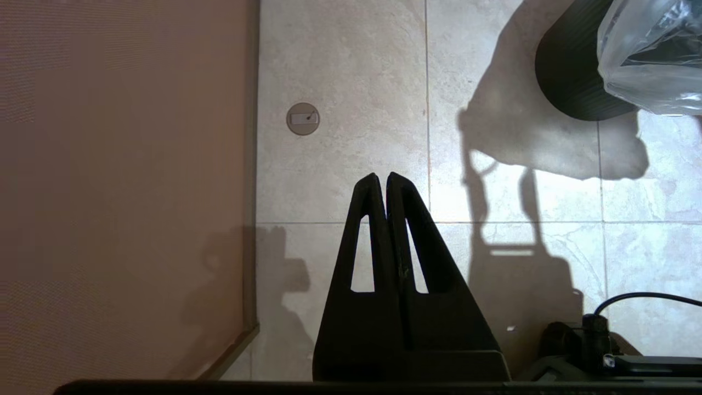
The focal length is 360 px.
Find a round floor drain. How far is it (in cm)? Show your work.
Location: (303, 114)
Endpoints: (286, 119), (319, 119)
Size in pixels = 319 - 286 = 33 px
True size ~ 5.8 cm
Depth = focal length * true size / size in pixels = 360 * 5.8 / 33 = 63.3 cm
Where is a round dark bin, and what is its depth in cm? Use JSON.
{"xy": [571, 83], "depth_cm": 55.0}
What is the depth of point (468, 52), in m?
0.637
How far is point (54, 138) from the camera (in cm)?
23.6
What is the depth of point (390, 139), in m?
0.627
